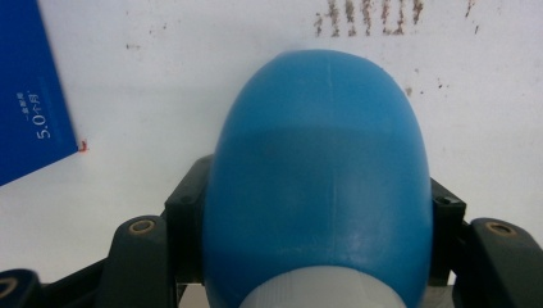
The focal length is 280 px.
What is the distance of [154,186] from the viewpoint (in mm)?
240

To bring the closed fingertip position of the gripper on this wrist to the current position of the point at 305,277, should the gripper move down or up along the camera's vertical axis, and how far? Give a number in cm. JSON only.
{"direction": "down", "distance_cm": 1.8}

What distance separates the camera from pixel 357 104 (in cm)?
7.5

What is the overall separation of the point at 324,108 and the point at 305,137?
0.010 metres

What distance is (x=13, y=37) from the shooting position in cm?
17.4

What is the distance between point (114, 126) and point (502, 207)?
329mm

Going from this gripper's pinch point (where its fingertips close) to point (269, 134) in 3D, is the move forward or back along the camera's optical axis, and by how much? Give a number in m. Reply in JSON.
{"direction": "back", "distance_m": 0.042}

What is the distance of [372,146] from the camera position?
7.0 centimetres

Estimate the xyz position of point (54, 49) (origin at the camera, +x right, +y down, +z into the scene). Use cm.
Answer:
(-16.0, -7.7, 20.3)

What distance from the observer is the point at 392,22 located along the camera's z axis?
0.188 metres

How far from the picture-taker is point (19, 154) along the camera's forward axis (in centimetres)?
17.7

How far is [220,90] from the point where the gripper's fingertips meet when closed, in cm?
12.0

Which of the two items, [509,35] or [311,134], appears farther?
[509,35]

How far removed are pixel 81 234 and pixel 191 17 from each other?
0.223 m

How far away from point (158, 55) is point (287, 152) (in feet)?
0.570

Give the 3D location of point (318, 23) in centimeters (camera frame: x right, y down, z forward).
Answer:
(3.2, -9.0, 19.0)

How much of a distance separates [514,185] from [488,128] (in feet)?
0.190

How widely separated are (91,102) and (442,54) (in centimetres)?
26.3

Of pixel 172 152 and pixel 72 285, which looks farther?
pixel 172 152

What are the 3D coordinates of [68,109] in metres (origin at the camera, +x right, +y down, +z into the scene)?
(-0.161, -0.035, 0.218)

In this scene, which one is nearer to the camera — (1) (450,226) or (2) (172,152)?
(1) (450,226)

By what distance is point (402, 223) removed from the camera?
0.067 metres

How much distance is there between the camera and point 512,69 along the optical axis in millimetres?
196

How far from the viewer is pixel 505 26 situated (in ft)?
0.612

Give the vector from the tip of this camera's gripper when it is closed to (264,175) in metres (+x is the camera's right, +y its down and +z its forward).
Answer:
(-0.011, -0.002, -0.044)
